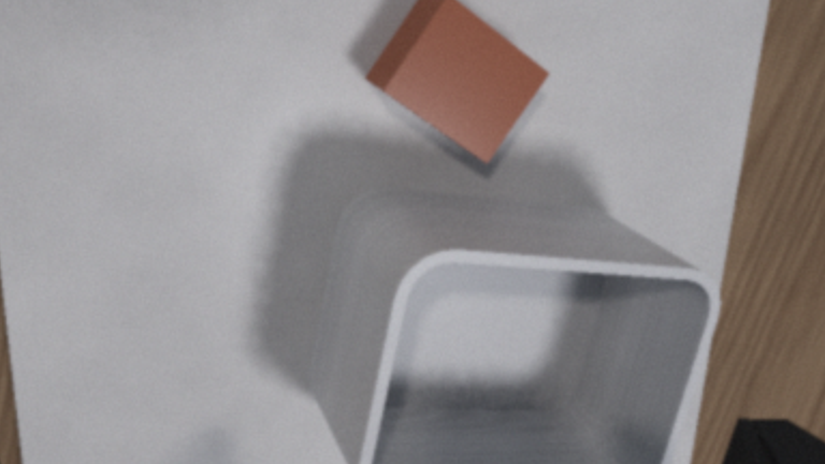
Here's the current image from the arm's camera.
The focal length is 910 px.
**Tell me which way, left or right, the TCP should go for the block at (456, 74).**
right

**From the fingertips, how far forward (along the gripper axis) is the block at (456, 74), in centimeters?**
13.8

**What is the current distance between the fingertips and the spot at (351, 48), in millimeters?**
149

